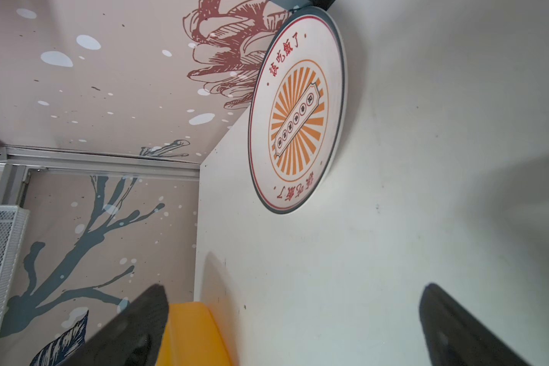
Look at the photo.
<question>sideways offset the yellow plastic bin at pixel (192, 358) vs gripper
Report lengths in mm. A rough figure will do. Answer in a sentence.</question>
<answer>The off-center distance of the yellow plastic bin from the gripper centerline is 121 millimetres to the left.</answer>
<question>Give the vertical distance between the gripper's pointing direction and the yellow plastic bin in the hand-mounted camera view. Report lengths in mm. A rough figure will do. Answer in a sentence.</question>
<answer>In the end effector's frame, the yellow plastic bin's up/down displacement from the approach line is 263 millimetres down.</answer>
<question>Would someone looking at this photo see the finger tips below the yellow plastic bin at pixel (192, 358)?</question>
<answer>No.</answer>
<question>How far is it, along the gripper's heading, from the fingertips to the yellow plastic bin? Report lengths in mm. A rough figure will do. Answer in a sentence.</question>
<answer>Along the tool axis, the yellow plastic bin sits beyond the tool tip by 111 millimetres.</answer>
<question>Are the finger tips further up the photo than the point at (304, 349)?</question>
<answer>Yes.</answer>
